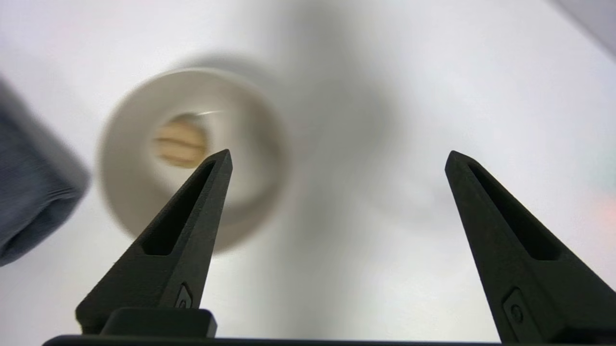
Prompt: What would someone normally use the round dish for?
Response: Holding or serving food

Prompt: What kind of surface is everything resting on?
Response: A plain white surface

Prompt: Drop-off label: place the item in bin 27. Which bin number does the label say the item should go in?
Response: Bin 27

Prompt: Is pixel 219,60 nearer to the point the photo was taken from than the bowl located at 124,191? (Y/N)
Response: N

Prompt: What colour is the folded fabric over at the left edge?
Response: The fabric is a dark greyish blue.

